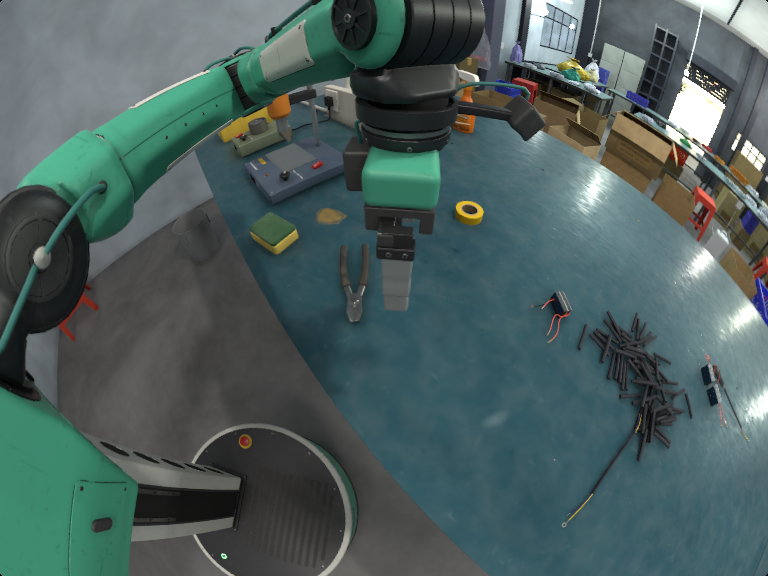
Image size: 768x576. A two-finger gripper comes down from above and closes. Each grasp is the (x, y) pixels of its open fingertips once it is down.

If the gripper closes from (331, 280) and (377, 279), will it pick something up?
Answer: Yes

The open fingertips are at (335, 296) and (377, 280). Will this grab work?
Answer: Yes

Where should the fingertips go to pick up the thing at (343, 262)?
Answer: [[335, 283], [374, 280]]

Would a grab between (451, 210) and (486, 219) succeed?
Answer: Yes

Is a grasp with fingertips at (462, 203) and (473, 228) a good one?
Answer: Yes

